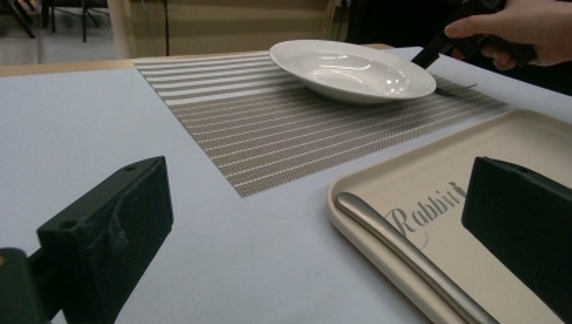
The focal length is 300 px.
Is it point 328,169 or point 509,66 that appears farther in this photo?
point 509,66

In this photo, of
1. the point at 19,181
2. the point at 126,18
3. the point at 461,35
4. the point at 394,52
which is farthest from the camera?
the point at 126,18

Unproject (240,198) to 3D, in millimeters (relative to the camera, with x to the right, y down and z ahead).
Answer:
(-31, 25, 204)

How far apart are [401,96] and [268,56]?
246 mm

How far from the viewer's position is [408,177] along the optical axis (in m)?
0.246

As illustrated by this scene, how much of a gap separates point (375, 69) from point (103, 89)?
1.152 ft

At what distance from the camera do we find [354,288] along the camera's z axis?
6.27 inches

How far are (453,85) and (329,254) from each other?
17.20 inches

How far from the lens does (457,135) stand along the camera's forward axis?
1.000ft

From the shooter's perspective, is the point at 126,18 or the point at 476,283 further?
the point at 126,18

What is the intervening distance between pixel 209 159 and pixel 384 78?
0.294 meters

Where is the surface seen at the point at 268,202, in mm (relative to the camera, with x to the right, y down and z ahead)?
(-12, 28, 204)

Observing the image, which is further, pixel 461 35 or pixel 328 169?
pixel 461 35

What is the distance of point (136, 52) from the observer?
54.03 inches

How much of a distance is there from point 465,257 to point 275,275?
0.396ft

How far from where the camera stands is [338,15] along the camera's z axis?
6.296 ft

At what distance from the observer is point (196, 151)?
0.793 feet

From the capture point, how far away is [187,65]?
1.321ft

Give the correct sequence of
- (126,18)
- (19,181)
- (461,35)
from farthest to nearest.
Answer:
1. (126,18)
2. (461,35)
3. (19,181)

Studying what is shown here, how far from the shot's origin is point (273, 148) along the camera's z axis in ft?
0.852

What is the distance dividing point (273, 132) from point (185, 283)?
16.6cm

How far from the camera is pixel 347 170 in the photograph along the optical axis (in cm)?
24.9

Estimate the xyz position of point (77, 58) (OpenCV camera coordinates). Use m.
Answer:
(-1.547, -0.768, 2.186)
